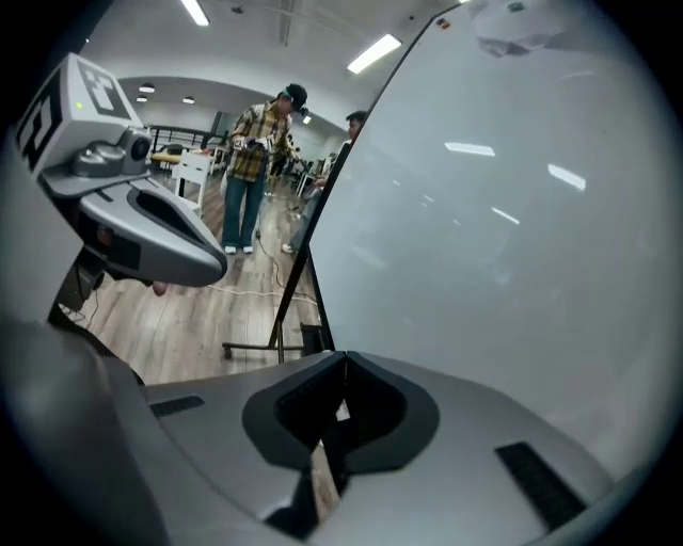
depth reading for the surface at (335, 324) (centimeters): 26.7
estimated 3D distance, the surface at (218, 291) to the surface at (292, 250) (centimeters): 101.9
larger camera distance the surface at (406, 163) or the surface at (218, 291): surface at (218, 291)
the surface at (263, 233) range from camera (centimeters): 198.6
